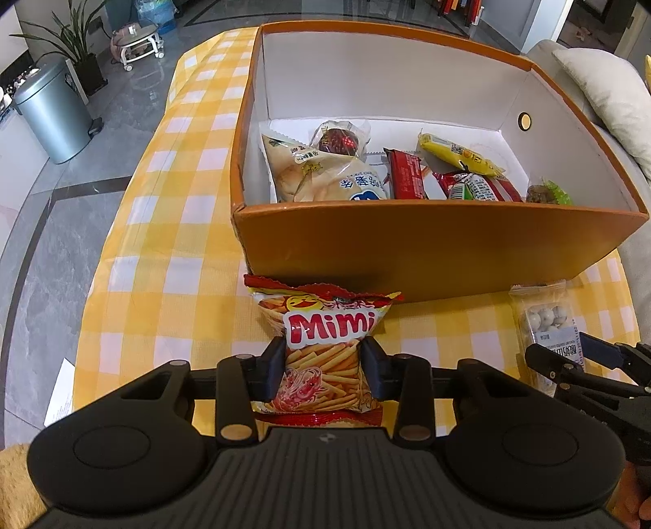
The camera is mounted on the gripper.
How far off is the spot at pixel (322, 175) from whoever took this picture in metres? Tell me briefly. About 0.180 m from the camera.
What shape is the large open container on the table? It is rectangular.
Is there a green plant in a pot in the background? Yes, there is.
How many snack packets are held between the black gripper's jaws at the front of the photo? There is one packet between the jaws.
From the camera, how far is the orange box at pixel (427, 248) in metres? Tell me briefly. I'd say 0.137 m.
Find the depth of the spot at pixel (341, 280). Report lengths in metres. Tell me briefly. 0.159 m, roughly.
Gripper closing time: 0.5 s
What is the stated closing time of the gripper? The gripper closing time is 0.5 s.
